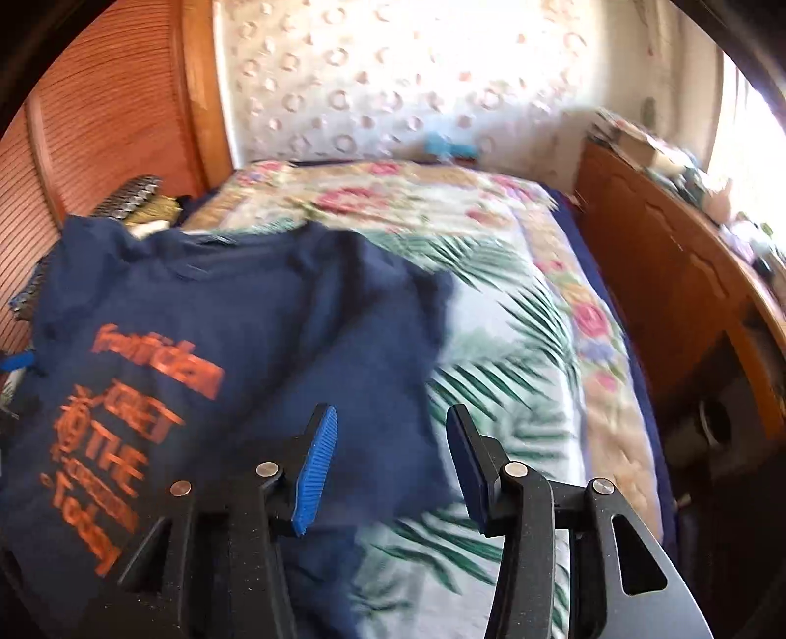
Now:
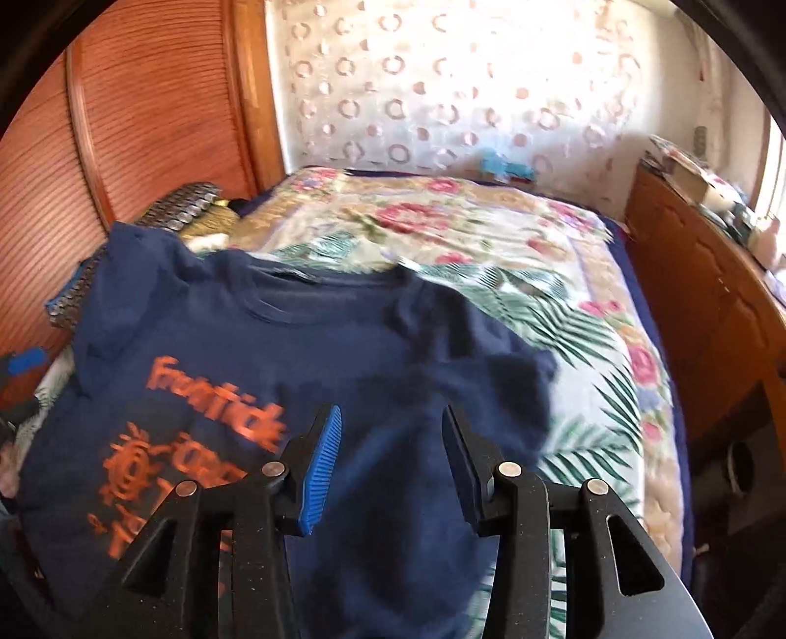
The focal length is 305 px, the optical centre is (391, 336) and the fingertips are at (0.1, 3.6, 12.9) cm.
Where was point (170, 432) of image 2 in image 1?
[105, 383]
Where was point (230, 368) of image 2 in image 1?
[161, 324]
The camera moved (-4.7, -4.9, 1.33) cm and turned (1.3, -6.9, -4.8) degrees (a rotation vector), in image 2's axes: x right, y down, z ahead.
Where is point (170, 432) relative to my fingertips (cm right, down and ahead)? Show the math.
Match in image 1: (105, 383)
Lens distortion: too large to triangulate
Depth ≈ 17.9 cm
Right of the camera ≈ -16.9 cm
Down from the camera ≈ 7.3 cm
Offset = (right, down, depth) − fingertips = (-16.9, 7.3, 17.9) − (0.1, 3.6, 12.9) = (-17.0, 3.7, 5.0) cm
Between the fingers? no
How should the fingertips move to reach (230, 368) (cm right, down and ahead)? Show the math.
Match in image 1: (161, 324)
Lens distortion: too large to triangulate
Depth ≈ 22.0 cm
Right of the camera ≈ -12.9 cm
Down from the camera ≈ 2.6 cm
Offset = (right, down, depth) − fingertips = (-12.9, 2.6, 22.0) − (0.1, 3.6, 12.9) = (-13.0, -1.0, 9.1) cm
Between the fingers? no
